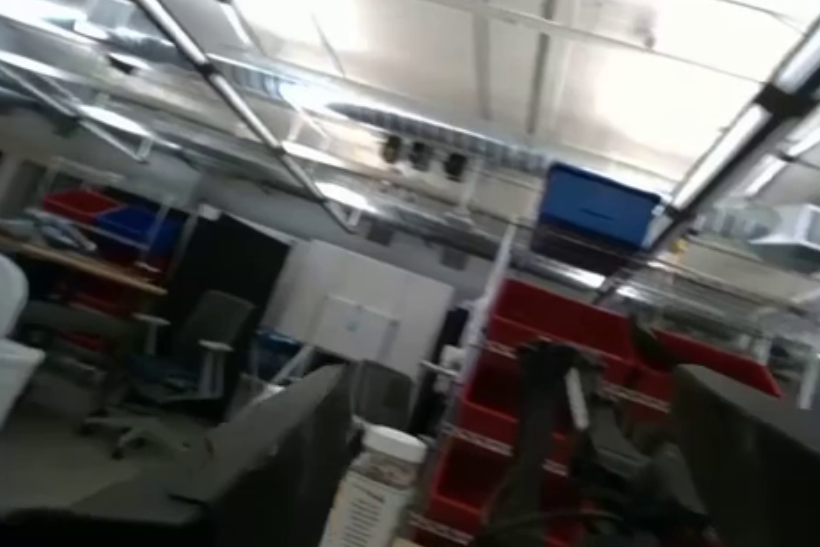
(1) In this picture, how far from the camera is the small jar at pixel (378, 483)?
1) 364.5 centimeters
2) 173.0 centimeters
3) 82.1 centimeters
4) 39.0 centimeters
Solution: 4
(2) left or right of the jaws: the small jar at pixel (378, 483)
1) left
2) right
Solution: 1
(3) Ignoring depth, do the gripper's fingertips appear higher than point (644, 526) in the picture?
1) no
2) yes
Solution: 2
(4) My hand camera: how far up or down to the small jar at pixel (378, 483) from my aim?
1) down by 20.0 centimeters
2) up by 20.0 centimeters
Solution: 1
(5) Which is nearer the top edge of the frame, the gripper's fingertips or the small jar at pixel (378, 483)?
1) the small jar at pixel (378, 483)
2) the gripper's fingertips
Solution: 2
